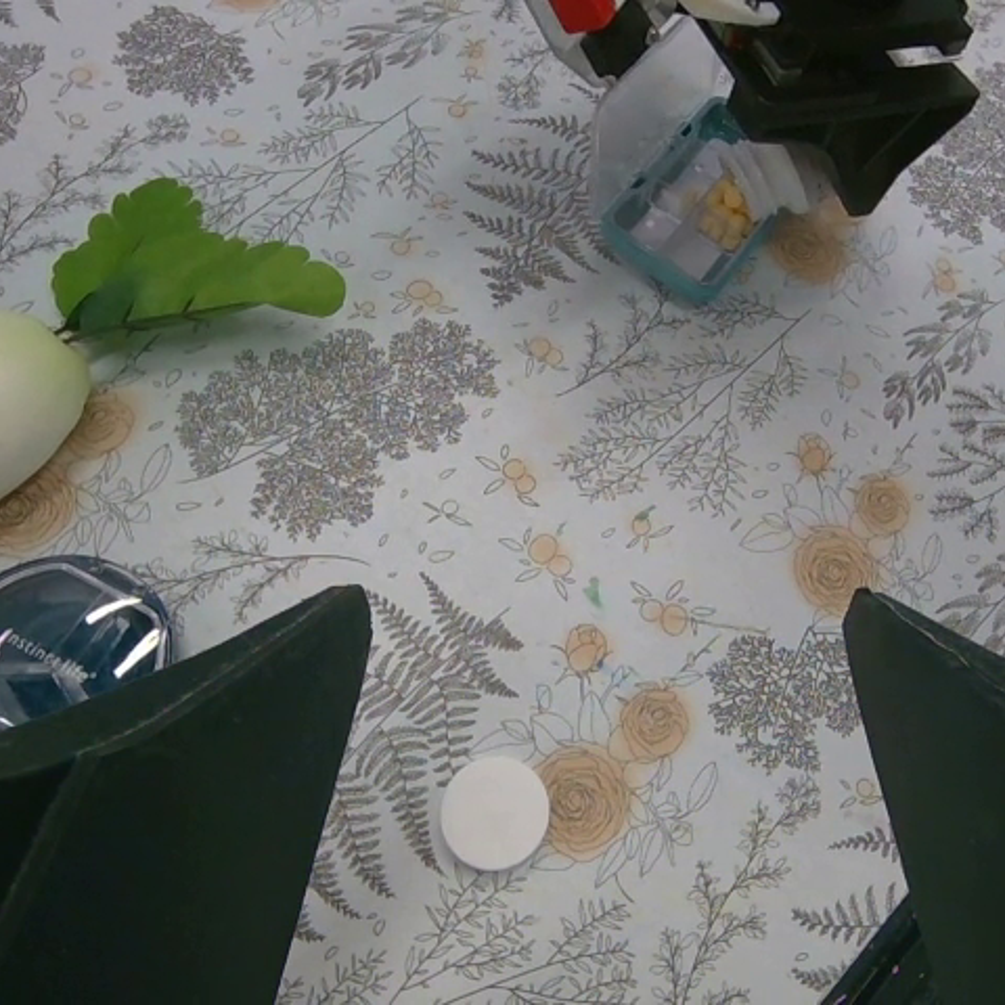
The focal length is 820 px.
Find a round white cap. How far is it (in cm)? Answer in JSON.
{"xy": [495, 805], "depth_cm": 29.9}
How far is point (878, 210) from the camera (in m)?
0.44
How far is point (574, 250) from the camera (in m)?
0.39
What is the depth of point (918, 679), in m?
0.12
